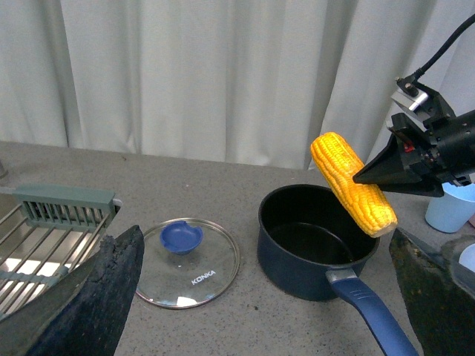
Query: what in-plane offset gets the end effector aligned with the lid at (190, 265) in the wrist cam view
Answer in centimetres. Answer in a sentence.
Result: Pointing the fingers straight at the lid at (190, 265) calls for a shift of 8.1 cm left and 26.7 cm down.
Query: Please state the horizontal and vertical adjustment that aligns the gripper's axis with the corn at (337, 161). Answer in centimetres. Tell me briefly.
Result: You'd move 10.8 cm right and 8.6 cm down.
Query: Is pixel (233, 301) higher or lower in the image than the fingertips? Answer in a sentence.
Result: In the image, pixel (233, 301) appears lower than the fingertips.
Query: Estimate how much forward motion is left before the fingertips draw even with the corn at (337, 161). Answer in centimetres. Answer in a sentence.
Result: The fingertips would draw even with the corn at (337, 161) after a forward move of 23.6 cm.
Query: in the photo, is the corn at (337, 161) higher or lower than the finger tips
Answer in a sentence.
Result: The corn at (337, 161) is higher in the photo.
